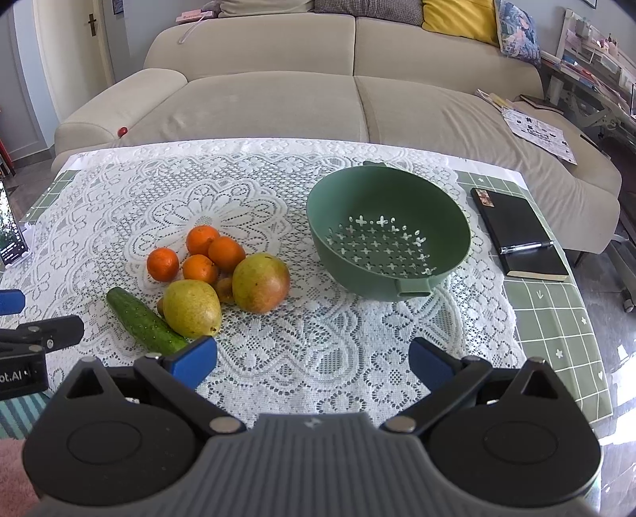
camera range to the green colander bowl seen at (457,223) - 346 mm
the black notebook seen at (513,223) depth (from camera) - 442 mm
d(the pen seen at (527,247), the black notebook seen at (513,223)) - 63 mm
3D dist the green colander bowl seen at (457,223) to the surface at (453,274) - 76 mm
